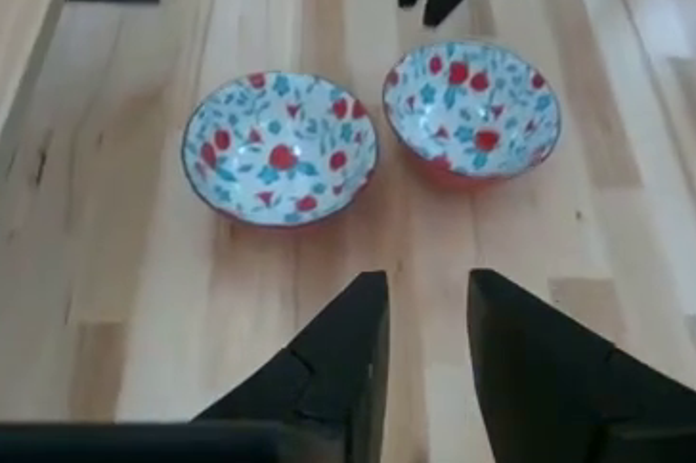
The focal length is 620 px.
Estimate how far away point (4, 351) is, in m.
0.355
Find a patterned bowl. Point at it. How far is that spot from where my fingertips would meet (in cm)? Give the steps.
Where the fingertips would meet: at (434, 302), depth: about 11.0 cm
Patterned bowl: at (282, 136), depth: about 43.5 cm
Ahead = object depth - fingertip depth = 43.5 - 11.0 = 32.5 cm
Right of the fingertips: about -7.7 cm
Down from the fingertips: about -5.9 cm
Total distance = sqrt(ahead^2 + right^2 + down^2) = sqrt(32.5^2 + (-7.7)^2 + (-5.9)^2) = 33.9 cm
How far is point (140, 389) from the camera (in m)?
0.350
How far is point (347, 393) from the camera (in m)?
0.064
